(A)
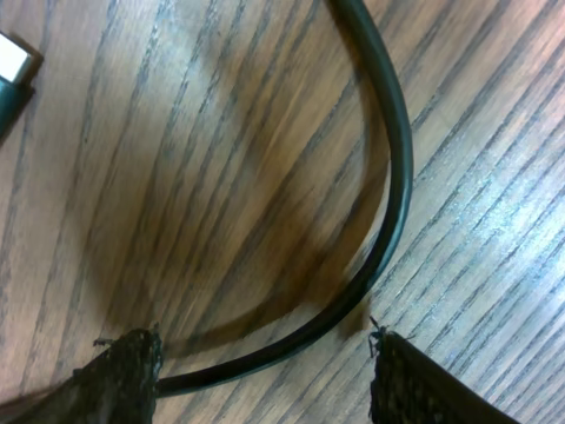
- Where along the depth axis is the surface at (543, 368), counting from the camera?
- 111 millimetres
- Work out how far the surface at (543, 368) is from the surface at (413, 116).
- 84 millimetres
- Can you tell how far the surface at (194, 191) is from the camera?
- 91 millimetres
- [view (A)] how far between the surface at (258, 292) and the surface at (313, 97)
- 51 millimetres
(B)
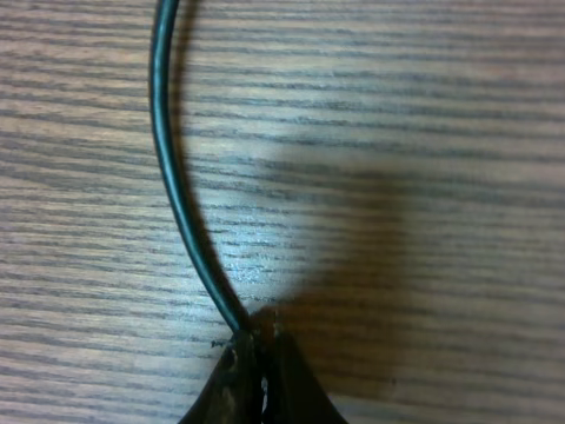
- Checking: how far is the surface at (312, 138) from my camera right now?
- 101 millimetres
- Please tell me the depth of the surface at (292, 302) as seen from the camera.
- 102 millimetres
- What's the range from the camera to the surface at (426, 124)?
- 98 millimetres
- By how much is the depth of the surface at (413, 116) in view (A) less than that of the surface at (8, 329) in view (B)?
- 23 millimetres
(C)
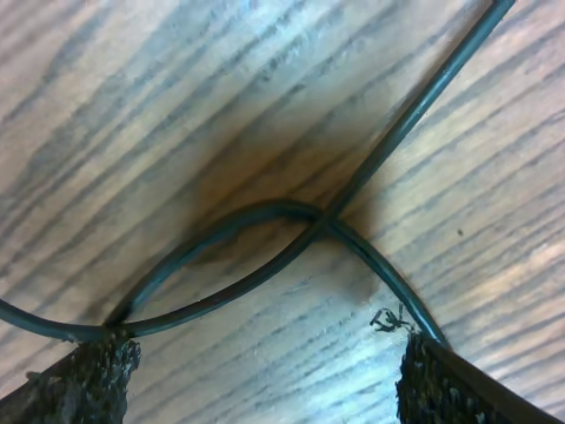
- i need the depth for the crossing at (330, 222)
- 108 millimetres
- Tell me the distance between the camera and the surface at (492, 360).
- 121 millimetres
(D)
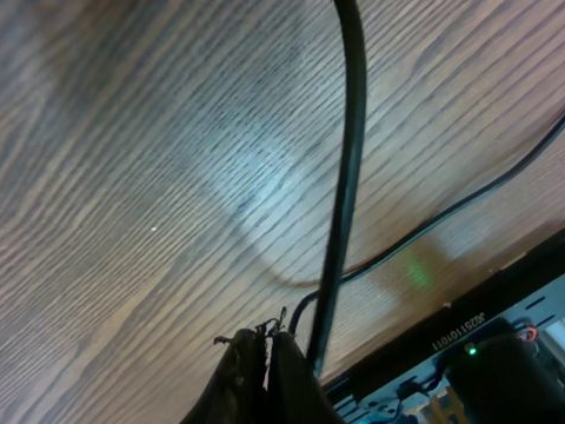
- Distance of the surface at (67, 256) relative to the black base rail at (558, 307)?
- 335 millimetres
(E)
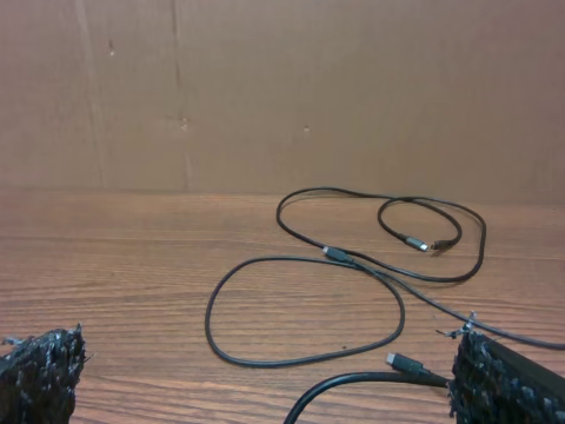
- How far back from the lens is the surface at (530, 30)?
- 524 millimetres
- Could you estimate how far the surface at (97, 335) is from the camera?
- 345 millimetres
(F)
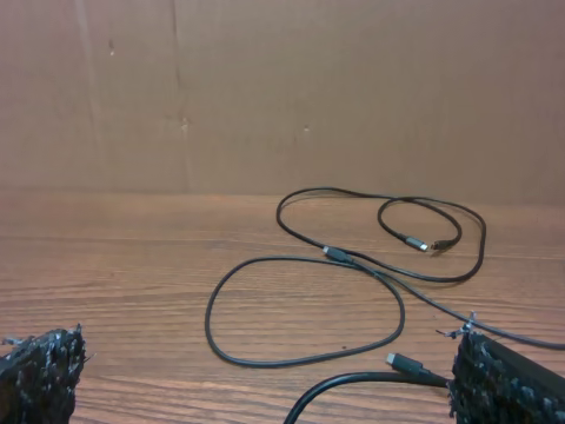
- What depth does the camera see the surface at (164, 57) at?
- 557 millimetres
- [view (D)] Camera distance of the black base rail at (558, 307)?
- 292 millimetres
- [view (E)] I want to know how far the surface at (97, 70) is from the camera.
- 568 millimetres
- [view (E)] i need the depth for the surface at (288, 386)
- 301 millimetres
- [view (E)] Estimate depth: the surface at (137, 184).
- 644 millimetres
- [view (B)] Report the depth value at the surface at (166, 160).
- 102 millimetres
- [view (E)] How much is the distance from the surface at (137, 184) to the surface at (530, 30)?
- 631 millimetres
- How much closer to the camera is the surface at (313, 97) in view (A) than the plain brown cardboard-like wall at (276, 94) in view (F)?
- 491 millimetres
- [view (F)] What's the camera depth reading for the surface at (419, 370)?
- 308 millimetres
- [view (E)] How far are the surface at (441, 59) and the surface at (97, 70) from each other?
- 509 millimetres
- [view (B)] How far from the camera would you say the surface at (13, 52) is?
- 107 millimetres
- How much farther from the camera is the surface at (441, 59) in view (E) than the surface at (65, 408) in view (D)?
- 295 millimetres
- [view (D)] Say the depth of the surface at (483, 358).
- 265 millimetres
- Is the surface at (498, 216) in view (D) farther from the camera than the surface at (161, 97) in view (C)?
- yes
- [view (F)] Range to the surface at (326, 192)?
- 632 millimetres
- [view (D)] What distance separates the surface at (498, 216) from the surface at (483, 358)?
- 99 millimetres
